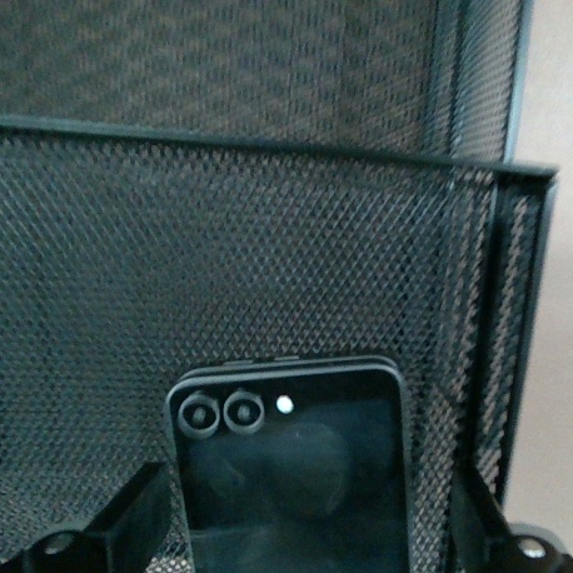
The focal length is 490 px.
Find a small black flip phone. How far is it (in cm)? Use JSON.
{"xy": [294, 494], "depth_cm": 15.4}
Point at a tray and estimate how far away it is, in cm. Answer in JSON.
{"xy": [257, 249], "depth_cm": 25.5}
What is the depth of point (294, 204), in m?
0.24
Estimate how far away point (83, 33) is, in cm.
23.9
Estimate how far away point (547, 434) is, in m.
0.31
